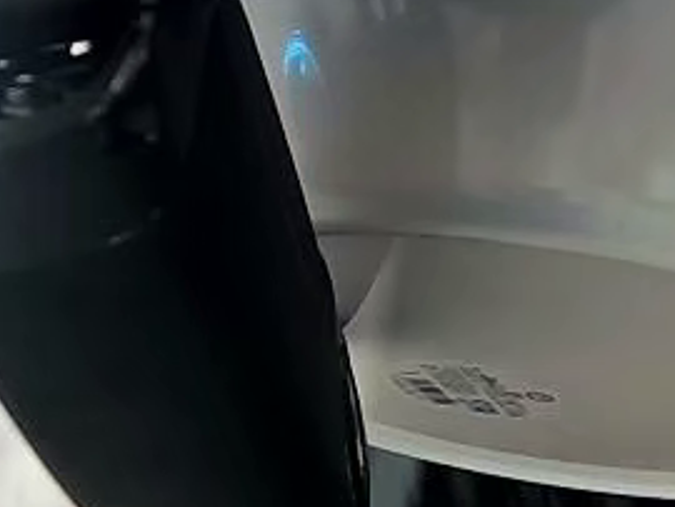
> Can you tell if the spot at (116,158) is closer to the camera than the spot at (458,16)? Return a boolean.
true
> What distance separates the spot at (46,333) from the camera? A rough figure will do. Tell me briefly.
The depth of the spot at (46,333) is 6 cm.
> Work out how far the spot at (458,16) is from the spot at (108,325). A rough figure will do. Tell me briefly.
The straight-line distance between the spot at (458,16) and the spot at (108,325) is 5 cm.
